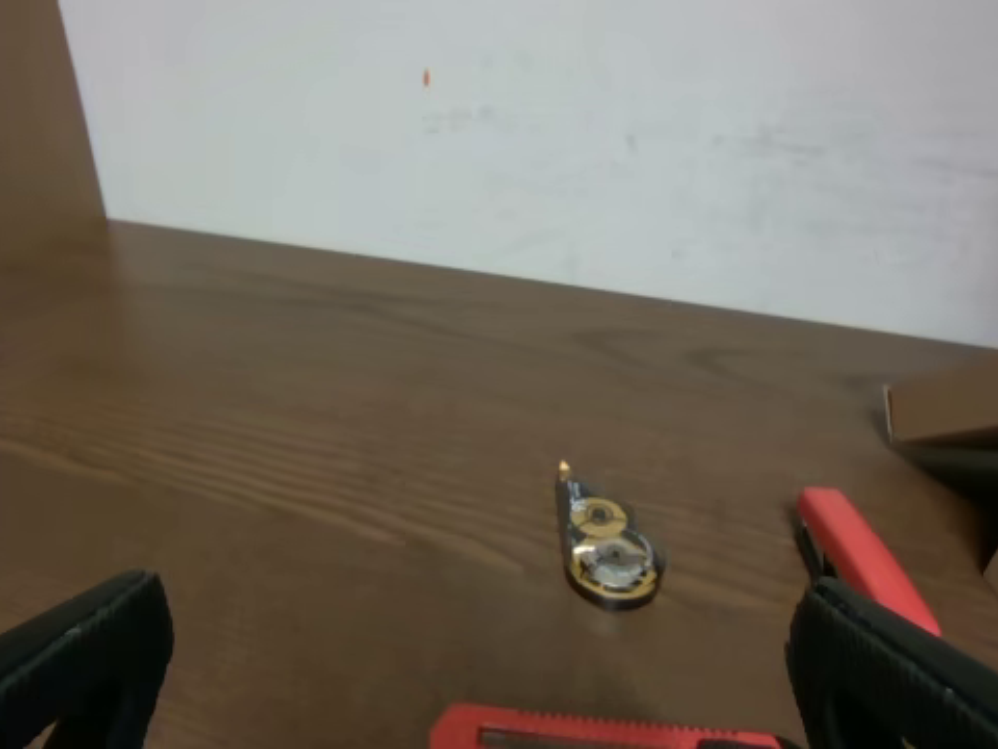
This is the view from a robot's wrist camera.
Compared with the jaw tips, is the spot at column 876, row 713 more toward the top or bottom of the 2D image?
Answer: bottom
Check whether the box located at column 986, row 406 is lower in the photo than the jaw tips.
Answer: no
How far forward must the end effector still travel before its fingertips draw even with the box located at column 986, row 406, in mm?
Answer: 228 millimetres
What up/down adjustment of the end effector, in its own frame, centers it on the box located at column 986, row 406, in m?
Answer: down by 0.091 metres
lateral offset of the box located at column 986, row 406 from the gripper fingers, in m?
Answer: right by 0.259 metres
